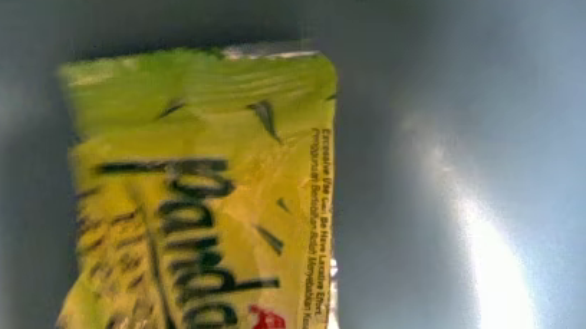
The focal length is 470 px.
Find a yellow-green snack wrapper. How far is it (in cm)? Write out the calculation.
Pixel: (197, 309)
Opposite edges: (81, 267), (329, 270)
Apparent size = sqrt((329 - 81)**2 + (270 - 267)**2) = 248 px
Actual size ~ 4.8 cm
Depth = focal length * actual size / apparent size = 470 * 4.8 / 248 = 9.1 cm
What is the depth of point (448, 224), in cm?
11.1
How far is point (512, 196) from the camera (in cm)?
11.5
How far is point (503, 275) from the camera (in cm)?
11.7
